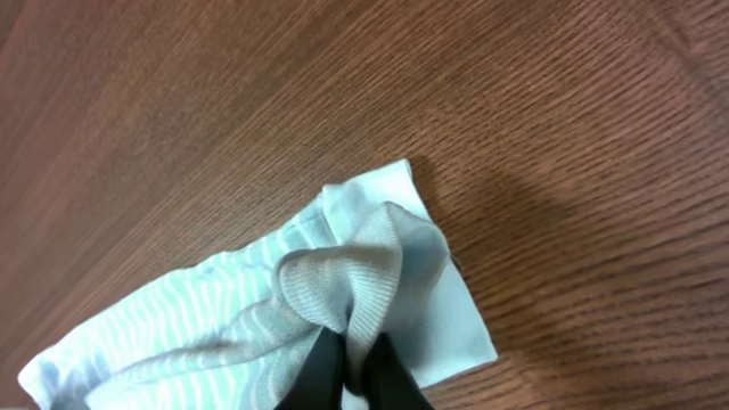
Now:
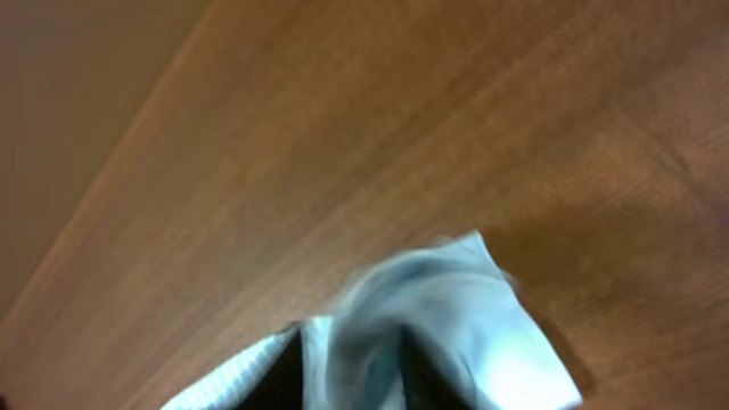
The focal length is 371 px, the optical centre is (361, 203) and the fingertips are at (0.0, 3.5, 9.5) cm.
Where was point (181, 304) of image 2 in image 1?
[91, 220]
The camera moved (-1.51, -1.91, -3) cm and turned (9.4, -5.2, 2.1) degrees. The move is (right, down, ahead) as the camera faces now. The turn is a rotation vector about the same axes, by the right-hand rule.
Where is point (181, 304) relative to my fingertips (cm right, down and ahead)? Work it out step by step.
In image 1: (91, 220)
Lens distortion: small
Corrected for the turn = (91, 220) rotated by (-9.4, 5.2, -2.1) degrees = (136, 288)
Disparity in x = 136 - 181 = -45 px
Pixels from centre = 136 - 361 = -225 px
Depth = (focal length * move right - pixels from centre * move ahead) / disparity = (371 * (-1.51) - (-225) * (-3)) / (-45) = (-560.21 - 675) / (-45) = -1235.21 / (-45) = 27.4 cm
Right of the camera = (x - centre x) * depth / focal length = (181 - 361) * 27.4 / 371 = -13.3 cm
Down from the camera = (y - centre y) * depth / focal length = (304 - 203) * 27.4 / 371 = 7.5 cm
Offset = (right, down, depth) - fingertips = (-13.3, 7.5, 27.4) - (0.0, 3.5, 9.5) = (-13.3, 4.0, 17.9) cm
Between the fingers? no
